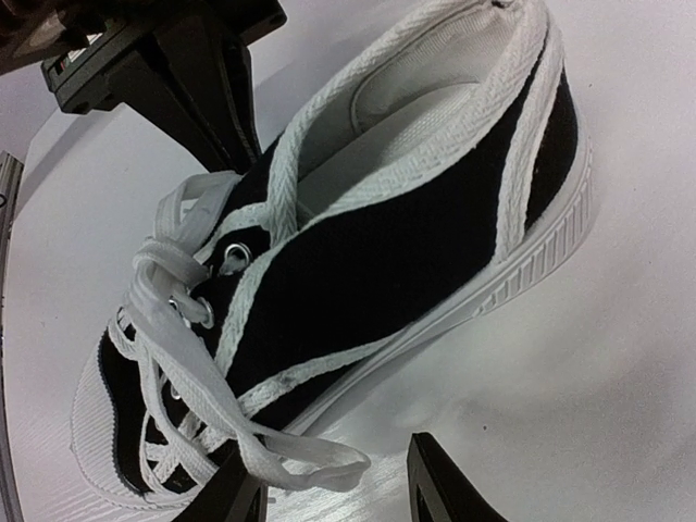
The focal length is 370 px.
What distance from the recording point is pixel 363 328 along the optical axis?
0.08 metres

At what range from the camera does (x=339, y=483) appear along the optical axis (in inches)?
4.28

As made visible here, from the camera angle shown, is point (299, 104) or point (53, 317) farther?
point (53, 317)

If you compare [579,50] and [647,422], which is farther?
[579,50]

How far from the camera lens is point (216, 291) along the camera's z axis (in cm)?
9.2

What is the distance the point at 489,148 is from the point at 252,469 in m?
0.09

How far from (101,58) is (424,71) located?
116 millimetres

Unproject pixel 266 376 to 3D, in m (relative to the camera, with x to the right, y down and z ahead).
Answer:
(-0.017, 0.027, 0.083)

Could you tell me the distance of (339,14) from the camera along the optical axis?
228mm

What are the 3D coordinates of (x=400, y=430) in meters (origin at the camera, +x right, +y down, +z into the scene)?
(0.021, 0.059, 0.122)

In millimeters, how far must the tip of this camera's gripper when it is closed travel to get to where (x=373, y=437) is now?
35

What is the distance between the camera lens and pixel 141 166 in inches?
9.72

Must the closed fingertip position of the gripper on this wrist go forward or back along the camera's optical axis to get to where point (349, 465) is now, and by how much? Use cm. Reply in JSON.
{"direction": "forward", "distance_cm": 1.7}

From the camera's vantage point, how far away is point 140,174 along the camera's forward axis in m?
0.24

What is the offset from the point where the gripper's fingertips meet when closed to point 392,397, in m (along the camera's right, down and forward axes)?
(0.019, -0.003, 0.034)

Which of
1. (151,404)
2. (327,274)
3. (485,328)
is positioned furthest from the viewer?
(485,328)

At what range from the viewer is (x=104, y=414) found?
124 mm

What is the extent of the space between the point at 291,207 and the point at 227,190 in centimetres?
2.5

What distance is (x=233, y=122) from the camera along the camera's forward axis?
12.6 cm

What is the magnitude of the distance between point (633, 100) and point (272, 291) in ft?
0.59

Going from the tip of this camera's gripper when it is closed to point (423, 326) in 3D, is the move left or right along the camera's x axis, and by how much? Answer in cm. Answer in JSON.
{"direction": "right", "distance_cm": 2.2}

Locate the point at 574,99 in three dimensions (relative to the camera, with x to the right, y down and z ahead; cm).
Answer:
(10.9, -7.6, 14.0)

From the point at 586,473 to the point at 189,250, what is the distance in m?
0.14

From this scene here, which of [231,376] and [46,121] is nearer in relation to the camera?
[231,376]

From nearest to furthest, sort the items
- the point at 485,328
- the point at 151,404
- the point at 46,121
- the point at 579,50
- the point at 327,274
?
the point at 327,274 → the point at 151,404 → the point at 485,328 → the point at 579,50 → the point at 46,121

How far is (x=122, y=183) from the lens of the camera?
0.25 metres

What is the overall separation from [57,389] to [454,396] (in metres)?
0.26
